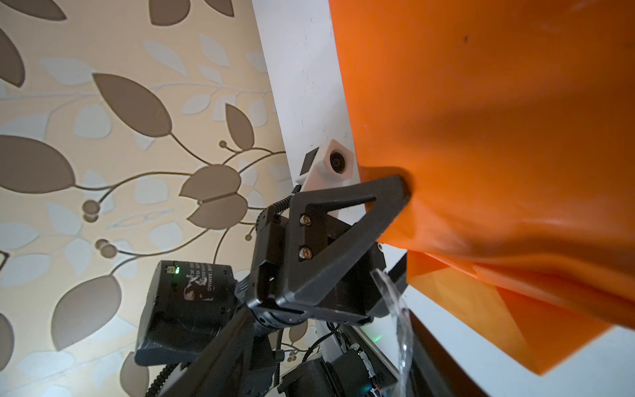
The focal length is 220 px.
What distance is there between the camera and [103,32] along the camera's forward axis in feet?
1.430

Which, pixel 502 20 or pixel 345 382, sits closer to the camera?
pixel 502 20

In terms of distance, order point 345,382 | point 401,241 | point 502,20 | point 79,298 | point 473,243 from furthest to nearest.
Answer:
1. point 79,298
2. point 345,382
3. point 401,241
4. point 473,243
5. point 502,20

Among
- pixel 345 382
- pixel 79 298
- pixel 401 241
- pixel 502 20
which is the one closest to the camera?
pixel 502 20

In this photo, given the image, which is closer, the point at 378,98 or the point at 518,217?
the point at 518,217

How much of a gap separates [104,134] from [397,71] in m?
0.600

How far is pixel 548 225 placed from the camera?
0.065m

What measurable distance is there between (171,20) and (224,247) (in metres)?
0.497

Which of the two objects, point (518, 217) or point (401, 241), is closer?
point (518, 217)

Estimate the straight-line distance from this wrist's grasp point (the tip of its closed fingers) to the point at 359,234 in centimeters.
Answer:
4.0

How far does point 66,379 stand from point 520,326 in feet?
2.558

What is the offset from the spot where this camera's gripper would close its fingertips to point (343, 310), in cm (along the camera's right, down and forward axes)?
(1.2, 1.9, 4.5)

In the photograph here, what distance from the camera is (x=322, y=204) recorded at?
139 mm

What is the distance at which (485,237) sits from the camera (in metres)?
0.083

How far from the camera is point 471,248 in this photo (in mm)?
90

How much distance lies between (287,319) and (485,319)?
114mm

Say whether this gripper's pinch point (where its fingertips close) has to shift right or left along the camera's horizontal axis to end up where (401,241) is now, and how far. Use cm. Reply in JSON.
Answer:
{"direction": "right", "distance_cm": 4.3}

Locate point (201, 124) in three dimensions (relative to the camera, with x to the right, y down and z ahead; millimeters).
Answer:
(-291, -152, 525)

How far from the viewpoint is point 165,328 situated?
0.493ft

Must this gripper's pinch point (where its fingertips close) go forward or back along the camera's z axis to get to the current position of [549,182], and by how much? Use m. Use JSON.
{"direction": "back", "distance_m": 0.032}

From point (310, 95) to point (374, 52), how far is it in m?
0.265

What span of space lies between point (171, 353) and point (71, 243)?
1.625 ft

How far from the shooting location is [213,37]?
51.9cm

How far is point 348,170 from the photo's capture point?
0.206 metres

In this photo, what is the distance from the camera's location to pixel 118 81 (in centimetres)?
45.2

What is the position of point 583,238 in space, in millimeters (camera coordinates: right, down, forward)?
(70, 11, 60)

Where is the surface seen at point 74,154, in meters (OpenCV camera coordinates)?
(-0.489, -0.072, 0.433)
